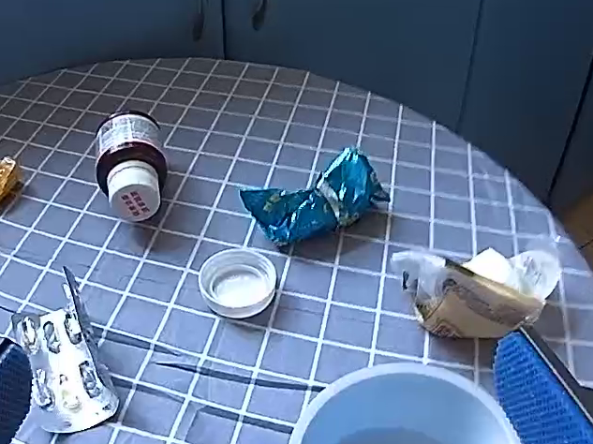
**Question:** Measure the width of the brown bottle from the image. In cm, please. Answer "absent" if you can't see it.
**Answer:** 4.5 cm

**Question:** Give a pixel on a silver blister pack, and its distance along the optical axis in cm. Answer "absent" if you can't see it.
**Answer:** x=68, y=369, 26.1 cm

**Question:** Give a pixel on the teal foil wrapper, and its distance along the optical axis in cm. Answer "absent" if you can't see it.
**Answer:** x=312, y=197, 32.6 cm

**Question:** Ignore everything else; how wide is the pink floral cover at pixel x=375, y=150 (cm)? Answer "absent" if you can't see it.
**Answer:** absent

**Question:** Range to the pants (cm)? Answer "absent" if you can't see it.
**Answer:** absent

